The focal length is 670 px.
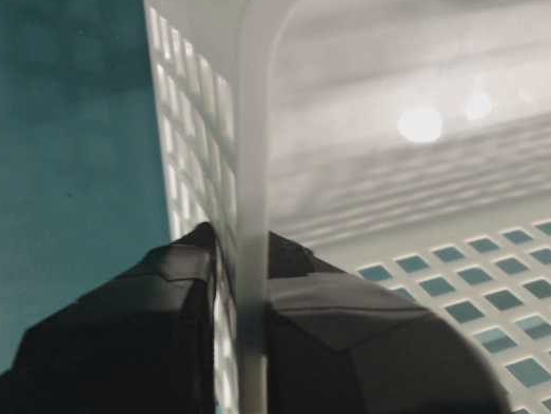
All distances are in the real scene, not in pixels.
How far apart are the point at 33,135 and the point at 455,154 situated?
0.152 meters

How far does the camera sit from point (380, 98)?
231 millimetres

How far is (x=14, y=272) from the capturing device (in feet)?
0.715

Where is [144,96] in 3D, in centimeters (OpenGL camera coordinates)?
(-4.1, 3.5, -21.1)

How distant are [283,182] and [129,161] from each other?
0.054 m

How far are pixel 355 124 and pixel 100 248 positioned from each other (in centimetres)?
9.7

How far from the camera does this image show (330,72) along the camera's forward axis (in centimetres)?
21.8

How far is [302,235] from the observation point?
0.247 metres

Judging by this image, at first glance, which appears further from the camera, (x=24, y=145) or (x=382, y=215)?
(x=382, y=215)

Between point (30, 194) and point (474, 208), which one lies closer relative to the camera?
point (30, 194)

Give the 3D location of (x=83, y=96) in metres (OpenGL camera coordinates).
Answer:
(-0.059, 0.034, -0.203)

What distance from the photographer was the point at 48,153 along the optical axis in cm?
20.6

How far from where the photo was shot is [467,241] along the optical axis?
25.4 centimetres

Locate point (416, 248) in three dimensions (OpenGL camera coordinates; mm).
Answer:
(52, -15, -250)

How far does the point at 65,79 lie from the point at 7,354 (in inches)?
3.92

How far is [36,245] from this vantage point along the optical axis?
8.55 inches

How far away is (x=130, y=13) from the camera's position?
0.198 meters

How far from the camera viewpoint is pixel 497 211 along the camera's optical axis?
269 millimetres

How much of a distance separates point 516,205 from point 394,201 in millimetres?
54

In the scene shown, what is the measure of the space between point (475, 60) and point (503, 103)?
0.081ft
